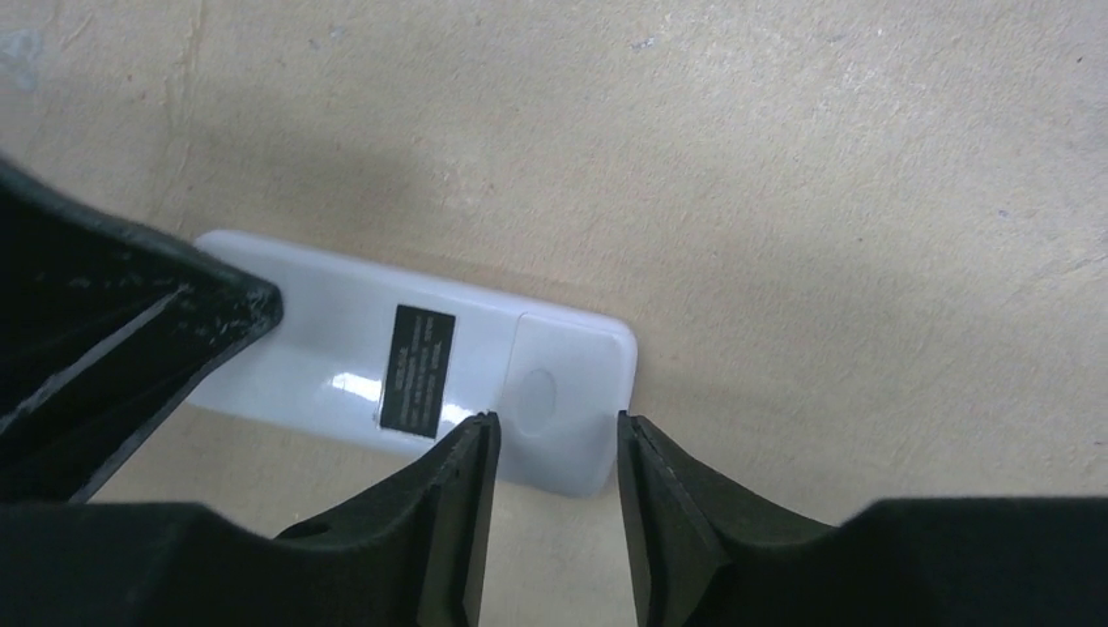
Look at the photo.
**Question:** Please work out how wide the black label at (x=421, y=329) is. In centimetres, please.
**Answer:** around 1.6 cm

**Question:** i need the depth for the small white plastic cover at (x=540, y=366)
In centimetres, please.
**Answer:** around 15.7 cm

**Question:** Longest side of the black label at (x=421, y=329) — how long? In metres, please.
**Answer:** around 0.036 m

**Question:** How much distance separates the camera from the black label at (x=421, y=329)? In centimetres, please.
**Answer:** around 15.8 cm

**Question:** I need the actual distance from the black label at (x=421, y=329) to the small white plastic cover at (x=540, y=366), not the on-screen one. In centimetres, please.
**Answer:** around 3.5 cm

